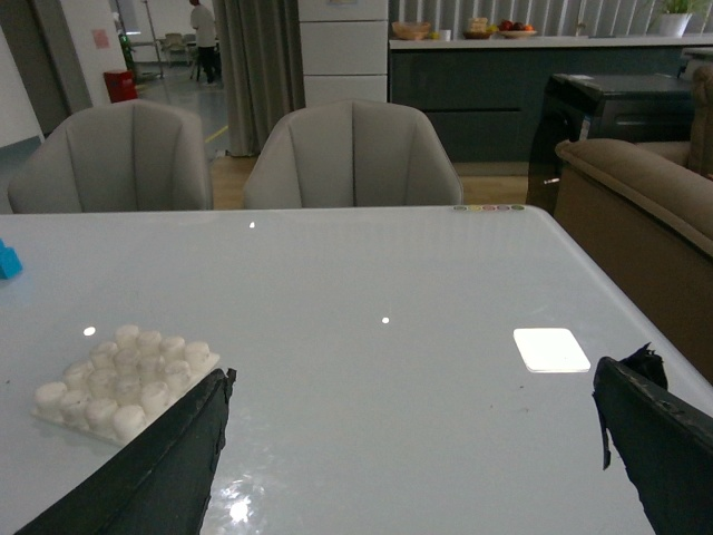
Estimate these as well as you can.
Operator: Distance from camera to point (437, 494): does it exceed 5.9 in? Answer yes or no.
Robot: yes
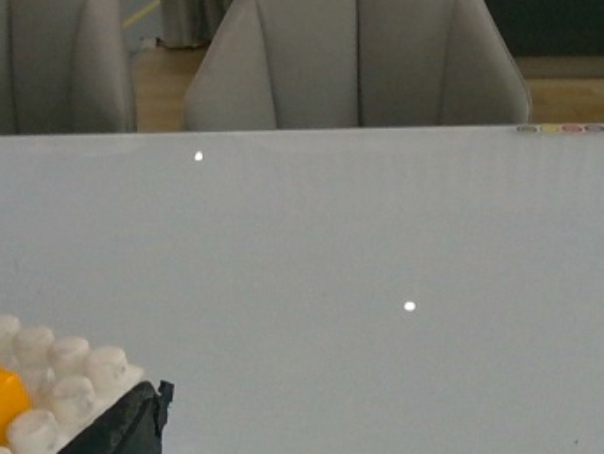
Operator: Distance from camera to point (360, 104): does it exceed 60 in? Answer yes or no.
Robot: no
